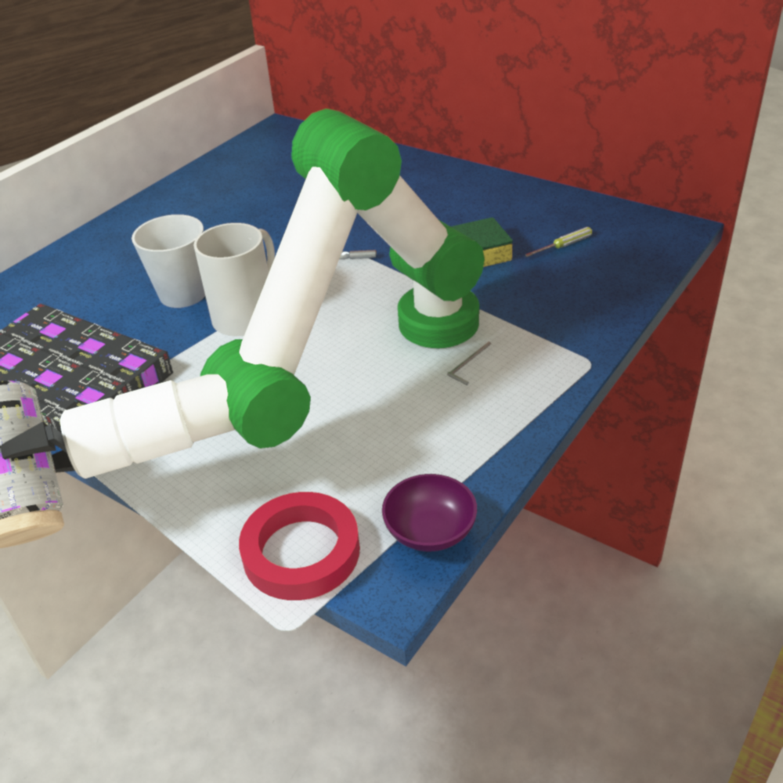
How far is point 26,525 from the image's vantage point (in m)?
0.789

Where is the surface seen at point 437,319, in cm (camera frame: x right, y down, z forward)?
(5.5, -8.6, 106.6)

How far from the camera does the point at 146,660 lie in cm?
166.9

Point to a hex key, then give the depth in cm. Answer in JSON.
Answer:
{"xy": [465, 362], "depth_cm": 105.1}

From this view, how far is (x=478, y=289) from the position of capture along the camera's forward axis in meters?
1.174

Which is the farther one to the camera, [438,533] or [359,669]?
[359,669]

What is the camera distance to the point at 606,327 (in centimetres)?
109.5

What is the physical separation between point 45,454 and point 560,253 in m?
0.729

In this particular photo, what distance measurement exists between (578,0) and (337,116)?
1.661 ft

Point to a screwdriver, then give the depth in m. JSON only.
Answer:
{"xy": [565, 240], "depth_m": 1.232}

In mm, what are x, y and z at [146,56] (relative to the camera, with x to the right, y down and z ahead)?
(-946, -1290, 3424)

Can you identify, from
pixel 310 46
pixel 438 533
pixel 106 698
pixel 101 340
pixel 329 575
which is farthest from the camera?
pixel 106 698

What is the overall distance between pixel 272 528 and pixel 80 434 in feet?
0.659

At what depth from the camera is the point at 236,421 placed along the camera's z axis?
83.1 centimetres

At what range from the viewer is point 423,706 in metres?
1.564

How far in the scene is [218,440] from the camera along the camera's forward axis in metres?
0.980

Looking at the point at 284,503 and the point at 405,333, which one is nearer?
the point at 284,503

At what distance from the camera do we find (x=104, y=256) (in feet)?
4.248

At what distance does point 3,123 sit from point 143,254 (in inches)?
99.58
